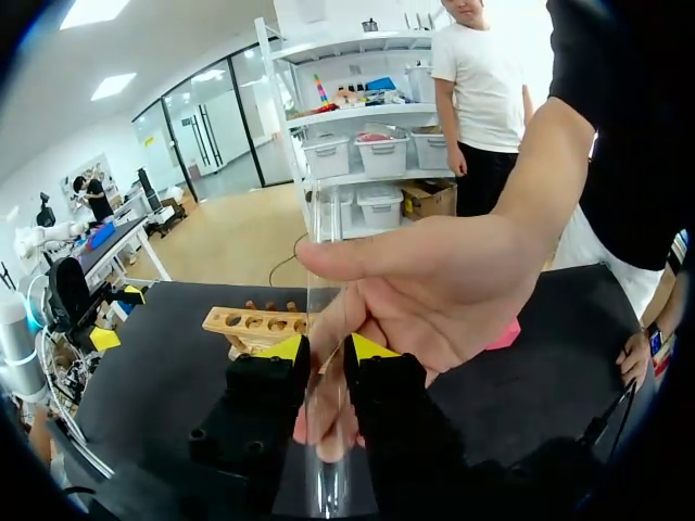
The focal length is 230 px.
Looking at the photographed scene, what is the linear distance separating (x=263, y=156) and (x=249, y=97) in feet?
3.256

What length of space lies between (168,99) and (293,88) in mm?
3216

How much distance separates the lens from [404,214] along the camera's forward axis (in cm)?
160.6

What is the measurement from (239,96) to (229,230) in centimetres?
202.5

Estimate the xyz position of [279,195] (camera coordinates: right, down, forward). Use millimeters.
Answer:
(-732, -774, 2994)

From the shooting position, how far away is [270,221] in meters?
2.413

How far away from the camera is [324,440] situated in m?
0.076

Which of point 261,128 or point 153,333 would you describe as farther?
point 261,128

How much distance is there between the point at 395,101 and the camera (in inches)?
42.95

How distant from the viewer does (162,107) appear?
2.596 metres

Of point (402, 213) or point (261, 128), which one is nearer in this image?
point (402, 213)

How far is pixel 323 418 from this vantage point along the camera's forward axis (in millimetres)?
80

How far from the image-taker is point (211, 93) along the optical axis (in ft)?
8.377

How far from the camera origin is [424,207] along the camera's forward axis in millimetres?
1413

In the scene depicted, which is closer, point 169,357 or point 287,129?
point 169,357

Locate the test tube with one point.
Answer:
(327,468)

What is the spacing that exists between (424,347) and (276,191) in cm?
330.1

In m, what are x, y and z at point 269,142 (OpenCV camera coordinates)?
(-0.953, -1.649, 3.063)
